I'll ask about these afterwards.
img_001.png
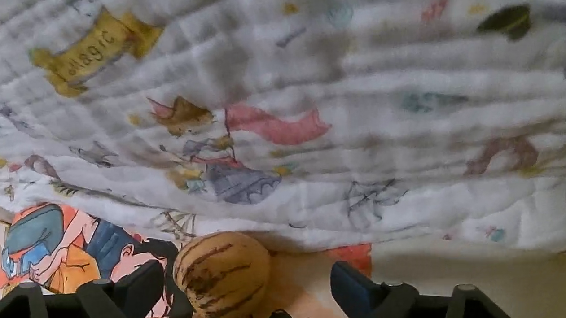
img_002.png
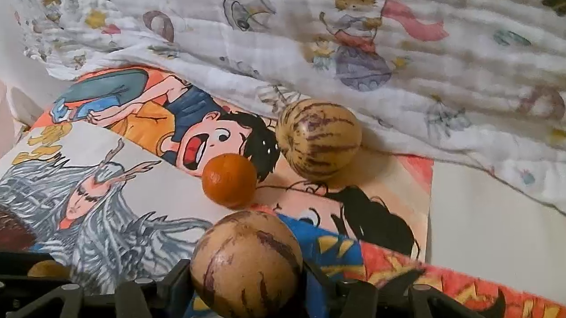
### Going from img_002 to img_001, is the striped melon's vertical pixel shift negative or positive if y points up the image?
negative

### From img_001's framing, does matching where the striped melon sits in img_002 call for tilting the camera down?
yes

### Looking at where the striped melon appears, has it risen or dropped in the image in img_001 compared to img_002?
dropped

